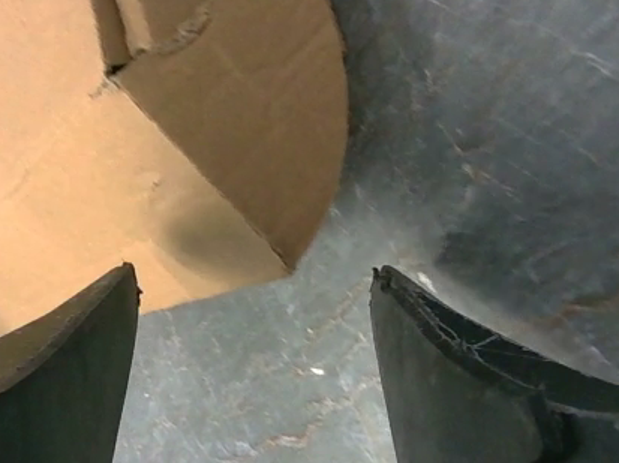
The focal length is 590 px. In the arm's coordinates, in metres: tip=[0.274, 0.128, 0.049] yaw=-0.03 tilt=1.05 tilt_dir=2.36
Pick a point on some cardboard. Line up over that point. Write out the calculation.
Cardboard: pixel (117, 48)
Going straight down, the gripper lands at: (251, 282)
Offset right in the image ≈ -0.008 m
Offset up in the image ≈ 0.058 m
Image right, in the arm's axes = (cos(yaw), sin(yaw)) = (cos(-0.03), sin(-0.03)) = (1.000, -0.030)
Image up, in the arm's axes = (-sin(yaw), cos(yaw)) = (0.030, 1.000)
Move = offset right · image right + offset up · image up = -0.008 · (1.000, -0.030) + 0.058 · (0.030, 1.000) = (-0.006, 0.058) m
Target = tip + move = (0.274, 0.128) + (-0.006, 0.058) = (0.268, 0.186) m
Length of the move = √((-0.006)² + 0.058²) = 0.058 m
Already lined up (within 0.02 m)? 0.058 ≥ 0.02, so no
